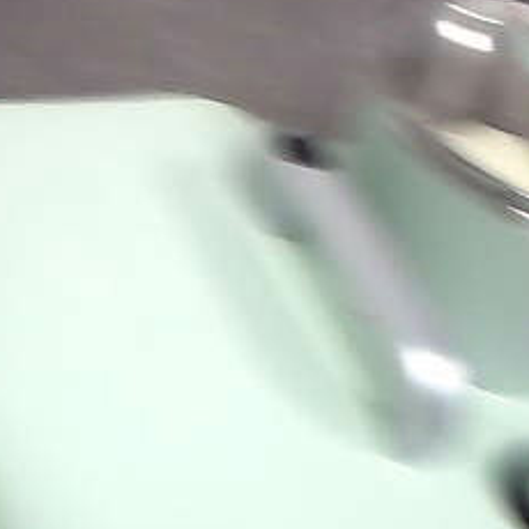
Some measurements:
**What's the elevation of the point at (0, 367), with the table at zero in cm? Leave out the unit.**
8.6

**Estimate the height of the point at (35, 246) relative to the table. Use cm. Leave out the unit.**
8.7

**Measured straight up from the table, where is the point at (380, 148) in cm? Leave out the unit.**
12.1

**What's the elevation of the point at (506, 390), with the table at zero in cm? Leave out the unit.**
5.6

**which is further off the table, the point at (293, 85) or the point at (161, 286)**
point at (161, 286)

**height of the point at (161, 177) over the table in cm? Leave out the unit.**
8.7

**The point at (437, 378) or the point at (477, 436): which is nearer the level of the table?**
point at (477, 436)

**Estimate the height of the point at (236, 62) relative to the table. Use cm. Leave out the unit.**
0.0

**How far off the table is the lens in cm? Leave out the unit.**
34.8

